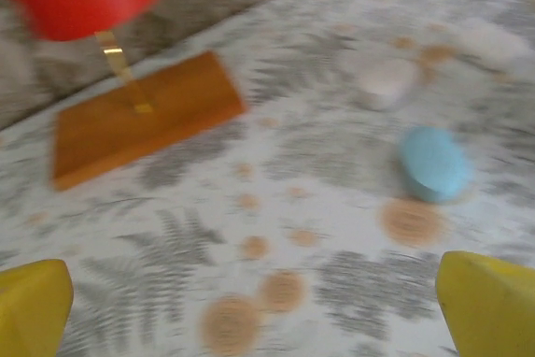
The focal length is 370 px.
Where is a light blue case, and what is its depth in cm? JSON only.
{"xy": [436, 168], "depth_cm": 25.9}
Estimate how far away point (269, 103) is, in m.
0.389
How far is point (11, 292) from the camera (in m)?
0.073
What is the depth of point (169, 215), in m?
0.316
